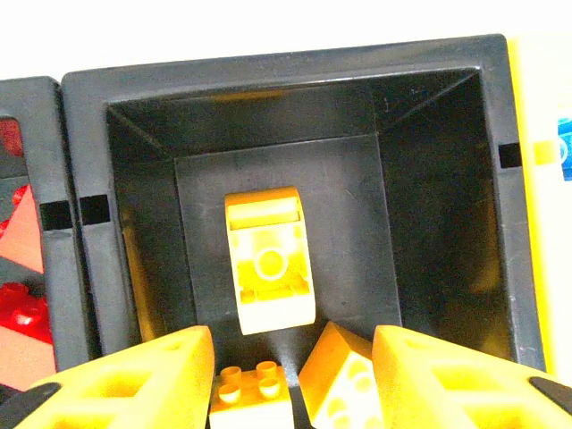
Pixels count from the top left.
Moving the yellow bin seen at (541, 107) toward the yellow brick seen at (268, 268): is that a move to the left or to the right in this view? Left
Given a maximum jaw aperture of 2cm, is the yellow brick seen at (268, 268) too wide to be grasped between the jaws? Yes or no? Yes
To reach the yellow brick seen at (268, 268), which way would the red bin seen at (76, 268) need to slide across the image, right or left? Right
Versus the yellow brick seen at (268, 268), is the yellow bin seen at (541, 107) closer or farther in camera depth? Closer
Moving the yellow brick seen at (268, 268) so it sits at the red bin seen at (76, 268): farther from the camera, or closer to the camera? Closer
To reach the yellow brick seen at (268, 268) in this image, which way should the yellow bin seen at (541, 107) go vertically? Down
